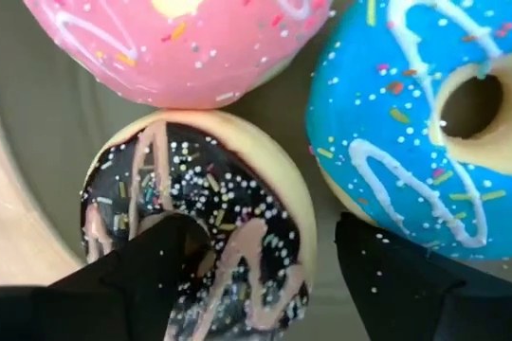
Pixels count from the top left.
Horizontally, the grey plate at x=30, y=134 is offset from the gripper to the left.
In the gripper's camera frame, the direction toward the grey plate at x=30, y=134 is up.
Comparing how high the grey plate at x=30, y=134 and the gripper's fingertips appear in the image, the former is higher.
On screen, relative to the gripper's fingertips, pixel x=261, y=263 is lower.
